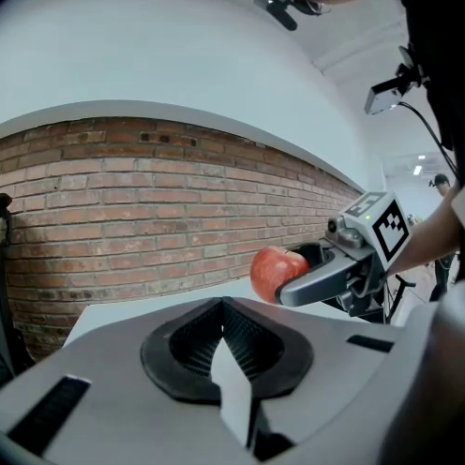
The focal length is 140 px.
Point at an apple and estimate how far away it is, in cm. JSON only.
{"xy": [274, 265], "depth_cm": 14.7}
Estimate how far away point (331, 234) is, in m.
0.173
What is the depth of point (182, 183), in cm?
54.0
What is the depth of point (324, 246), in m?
0.174
